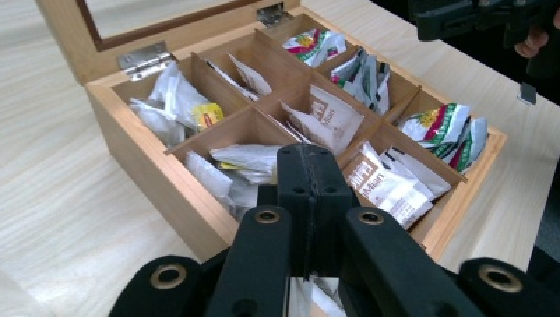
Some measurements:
* **camera-to-pixel [461, 84] distance:** 421 mm
* **more remote of pixel [376, 88] and pixel [111, 300]:** pixel [376, 88]
* **pixel [504, 137] observed depth:** 248 mm
* **pixel [84, 49]-to-pixel [267, 31] depth gap:** 92 mm
* **depth of pixel [137, 225]:** 223 mm
